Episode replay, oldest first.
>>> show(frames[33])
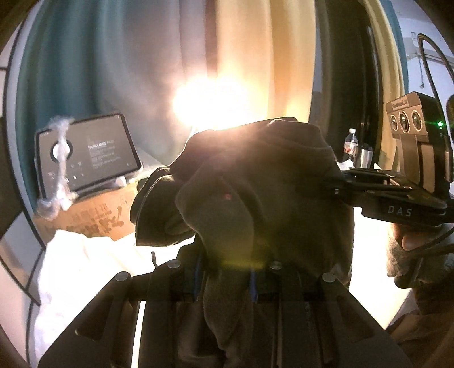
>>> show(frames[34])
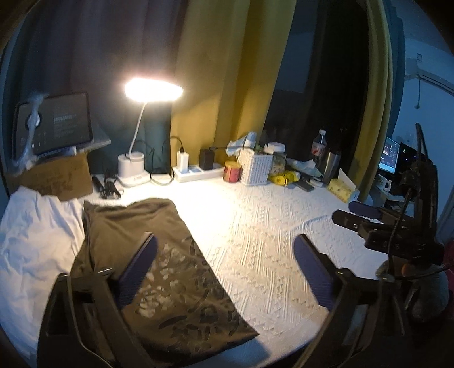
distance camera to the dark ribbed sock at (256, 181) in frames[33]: 4.4 inches
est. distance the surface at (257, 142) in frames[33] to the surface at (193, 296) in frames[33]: 4.1 inches
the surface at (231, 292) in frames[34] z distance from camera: 9.9 inches
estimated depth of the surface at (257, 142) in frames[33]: 4.7 inches
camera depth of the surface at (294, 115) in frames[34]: 40.1 inches
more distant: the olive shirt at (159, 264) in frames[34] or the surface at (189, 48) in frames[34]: the surface at (189, 48) in frames[34]
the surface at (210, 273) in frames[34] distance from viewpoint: 10.5 inches
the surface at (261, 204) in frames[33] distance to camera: 4.3 inches
